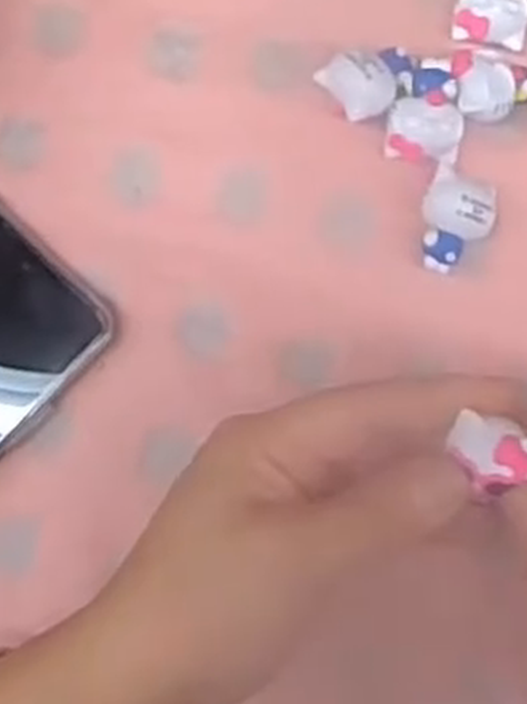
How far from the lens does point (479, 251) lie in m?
0.39

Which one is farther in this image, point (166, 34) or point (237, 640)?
point (166, 34)

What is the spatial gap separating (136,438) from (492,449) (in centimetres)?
13.0

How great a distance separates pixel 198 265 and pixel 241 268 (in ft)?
0.05

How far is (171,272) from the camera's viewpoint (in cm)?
40.0

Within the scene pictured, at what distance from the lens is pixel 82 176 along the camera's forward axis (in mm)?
402

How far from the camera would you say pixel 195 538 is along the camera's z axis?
0.32 m

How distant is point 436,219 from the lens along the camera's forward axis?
0.38m

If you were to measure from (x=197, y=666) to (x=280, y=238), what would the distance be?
0.15 meters

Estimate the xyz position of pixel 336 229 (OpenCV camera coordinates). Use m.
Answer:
(0.026, -0.043, 0.399)

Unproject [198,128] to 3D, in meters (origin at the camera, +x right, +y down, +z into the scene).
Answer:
(-0.023, -0.080, 0.405)

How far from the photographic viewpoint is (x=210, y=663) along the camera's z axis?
314 millimetres

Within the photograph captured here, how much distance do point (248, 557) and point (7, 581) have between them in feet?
0.38

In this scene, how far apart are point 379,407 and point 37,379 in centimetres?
12.7

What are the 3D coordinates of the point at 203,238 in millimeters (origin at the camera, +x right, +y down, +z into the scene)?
(-21, -40, 402)

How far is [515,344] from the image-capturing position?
388mm

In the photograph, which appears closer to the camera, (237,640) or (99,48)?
(237,640)

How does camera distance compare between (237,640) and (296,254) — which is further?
(296,254)

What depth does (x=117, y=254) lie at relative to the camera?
399 mm

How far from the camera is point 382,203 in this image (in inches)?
15.56
